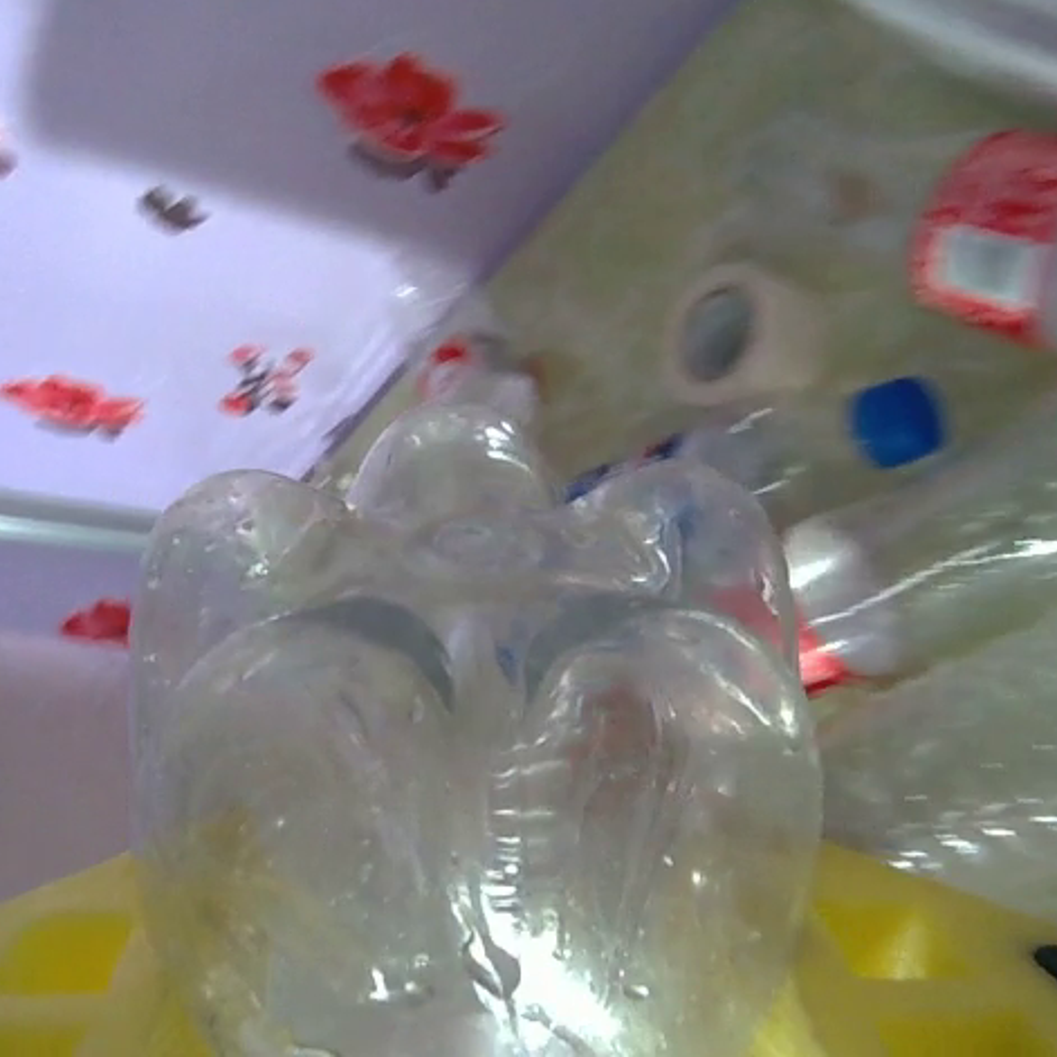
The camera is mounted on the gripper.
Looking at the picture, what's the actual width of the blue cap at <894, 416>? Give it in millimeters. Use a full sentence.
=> The width of the blue cap at <894, 416> is 30 millimeters.
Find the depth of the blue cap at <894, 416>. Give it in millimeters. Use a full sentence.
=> The estimated depth of the blue cap at <894, 416> from the camera is 308 millimeters.
